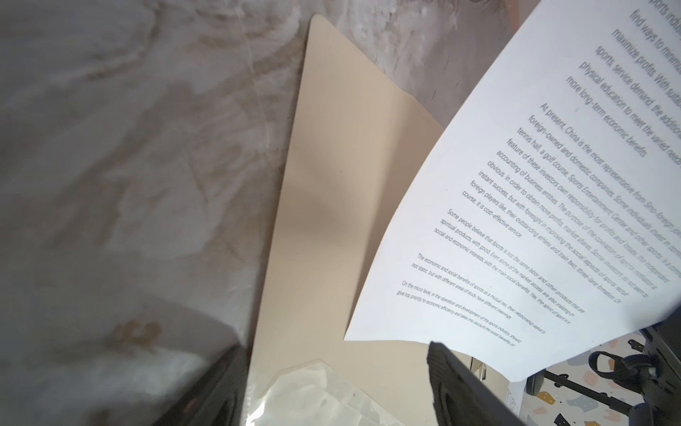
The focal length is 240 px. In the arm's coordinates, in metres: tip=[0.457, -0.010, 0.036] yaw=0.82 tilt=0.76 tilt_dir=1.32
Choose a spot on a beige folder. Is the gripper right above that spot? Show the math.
Beige folder: at (365, 135)
Going straight down, the gripper lands at: (299, 332)
Offset right in the image ≈ 0.040 m
Offset up in the image ≈ 0.089 m
Image right, in the arm's axes = (cos(yaw), sin(yaw)) = (cos(0.82), sin(0.82)) = (0.682, 0.731)
Image up, in the arm's axes = (-sin(yaw), cos(yaw)) = (-0.731, 0.682)
Move = offset right × image right + offset up × image up = 0.040 × (0.682, 0.731) + 0.089 × (-0.731, 0.682) = (-0.038, 0.090) m
New position = tip + move = (0.457, -0.010) + (-0.038, 0.090) = (0.419, 0.080) m
Distance to move = √((-0.038)² + 0.090²) = 0.098 m
Lined up (within 0.02 m)? 0.098 ≥ 0.02, so no
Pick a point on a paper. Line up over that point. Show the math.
Paper: at (528, 258)
Going straight down, the gripper lands at: (299, 332)
Offset right in the image ≈ 0.155 m
Offset up in the image ≈ 0.017 m
Image right, in the arm's axes = (cos(yaw), sin(yaw)) = (cos(0.82), sin(0.82)) = (0.682, 0.731)
Image up, in the arm's axes = (-sin(yaw), cos(yaw)) = (-0.731, 0.682)
Move = offset right × image right + offset up × image up = 0.155 × (0.682, 0.731) + 0.017 × (-0.731, 0.682) = (0.093, 0.125) m
New position = tip + move = (0.457, -0.010) + (0.093, 0.125) = (0.550, 0.115) m
Distance to move = √(0.093² + 0.125²) = 0.156 m
Lined up to begin with (within 0.02 m)? 0.156 ≥ 0.02, so no
